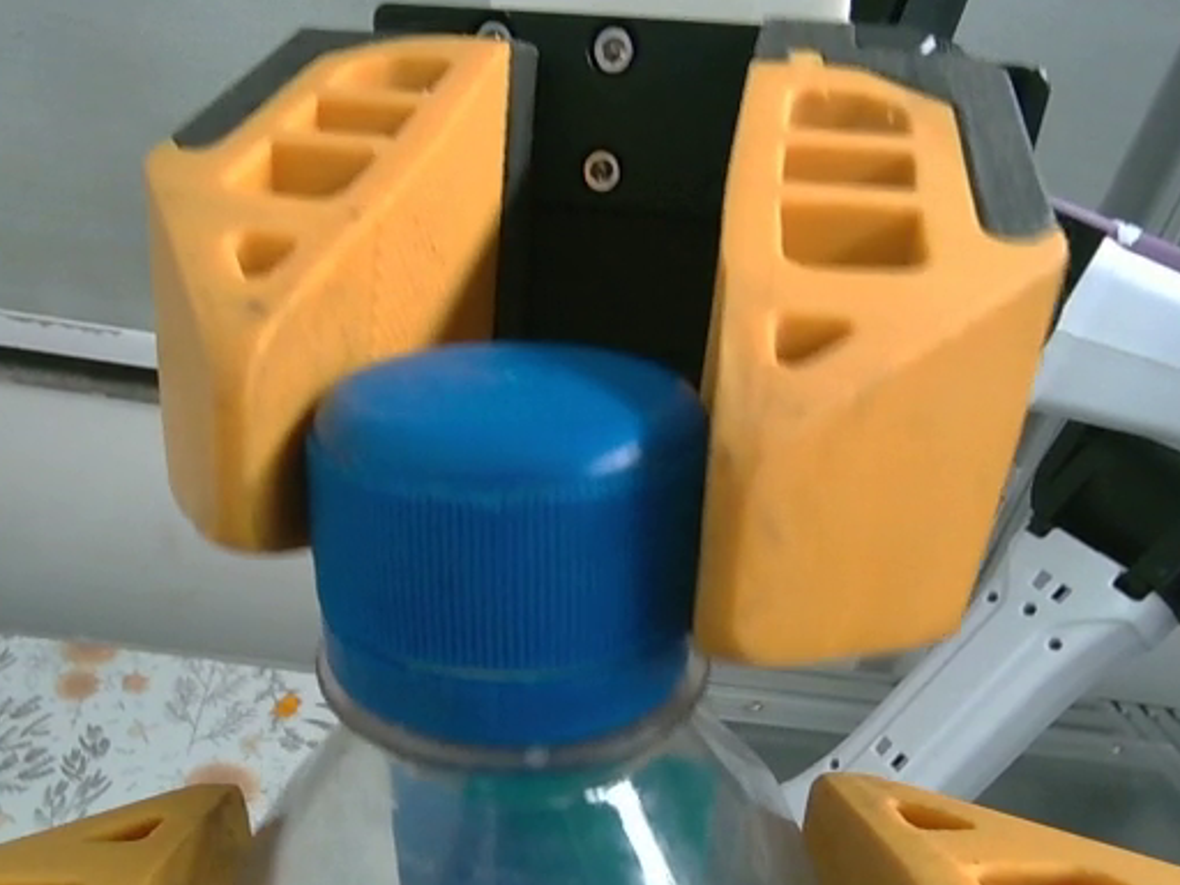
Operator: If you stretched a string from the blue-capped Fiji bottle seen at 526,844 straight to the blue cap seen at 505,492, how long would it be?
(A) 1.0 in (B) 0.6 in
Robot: A
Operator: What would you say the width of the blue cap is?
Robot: 1.0 in
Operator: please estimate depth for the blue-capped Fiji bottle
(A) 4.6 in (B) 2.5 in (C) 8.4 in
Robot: B
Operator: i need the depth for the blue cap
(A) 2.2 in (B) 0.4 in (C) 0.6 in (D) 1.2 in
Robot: A
